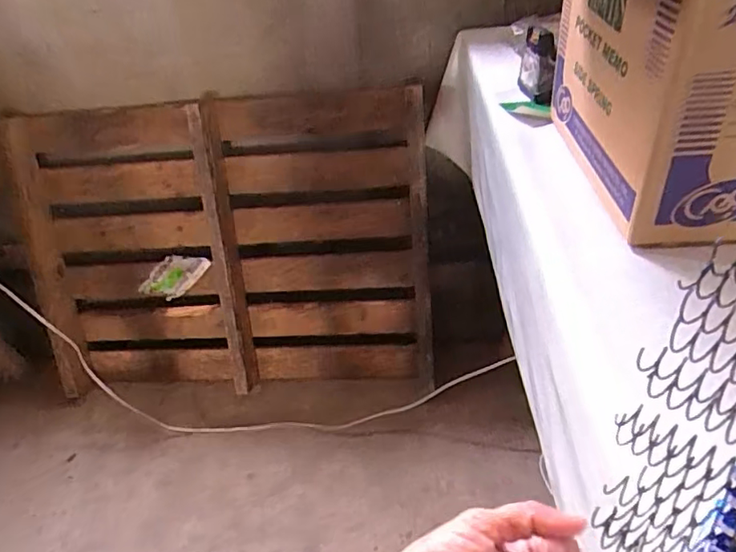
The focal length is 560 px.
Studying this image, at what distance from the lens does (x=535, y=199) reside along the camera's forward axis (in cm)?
71.5

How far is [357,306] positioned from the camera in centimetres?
140.0

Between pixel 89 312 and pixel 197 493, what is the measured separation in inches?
23.29

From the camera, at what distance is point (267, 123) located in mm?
1246

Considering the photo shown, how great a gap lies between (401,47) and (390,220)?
378 mm

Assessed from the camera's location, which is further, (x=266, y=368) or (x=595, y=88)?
(x=266, y=368)

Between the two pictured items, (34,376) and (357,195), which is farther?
(34,376)

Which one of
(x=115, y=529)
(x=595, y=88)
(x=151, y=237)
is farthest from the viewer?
(x=151, y=237)

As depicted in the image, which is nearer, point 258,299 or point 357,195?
point 357,195

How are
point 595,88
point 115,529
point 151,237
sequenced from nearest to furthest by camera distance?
1. point 595,88
2. point 115,529
3. point 151,237

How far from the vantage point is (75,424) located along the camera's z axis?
143.2 centimetres

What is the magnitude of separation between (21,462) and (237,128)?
0.982 metres

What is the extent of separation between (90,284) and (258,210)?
1.645 ft

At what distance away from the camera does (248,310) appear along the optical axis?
1.426 m

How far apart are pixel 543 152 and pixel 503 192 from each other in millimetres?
80

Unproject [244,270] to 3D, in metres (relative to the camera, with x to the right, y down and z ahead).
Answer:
(-0.309, -0.014, 1.392)

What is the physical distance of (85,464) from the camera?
1.346 metres

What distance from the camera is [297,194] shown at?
51.73 inches

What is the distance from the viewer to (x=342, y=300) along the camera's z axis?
1.409m

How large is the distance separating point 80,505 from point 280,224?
2.556ft

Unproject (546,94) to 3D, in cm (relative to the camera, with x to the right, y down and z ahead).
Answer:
(23.5, -23.9, 73.7)

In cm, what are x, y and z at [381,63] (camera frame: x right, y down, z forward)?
(3.1, -49.8, 130.7)

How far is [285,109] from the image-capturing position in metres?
1.229
